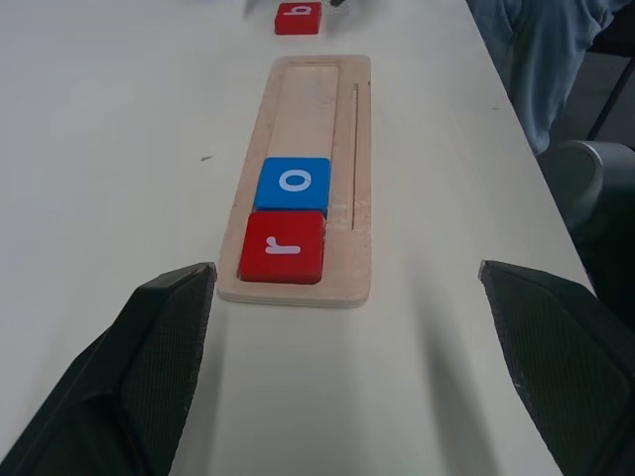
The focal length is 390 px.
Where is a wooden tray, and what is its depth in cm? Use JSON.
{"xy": [314, 114], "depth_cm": 18.9}
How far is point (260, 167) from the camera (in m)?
0.167
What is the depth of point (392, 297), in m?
0.135
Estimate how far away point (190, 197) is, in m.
0.166
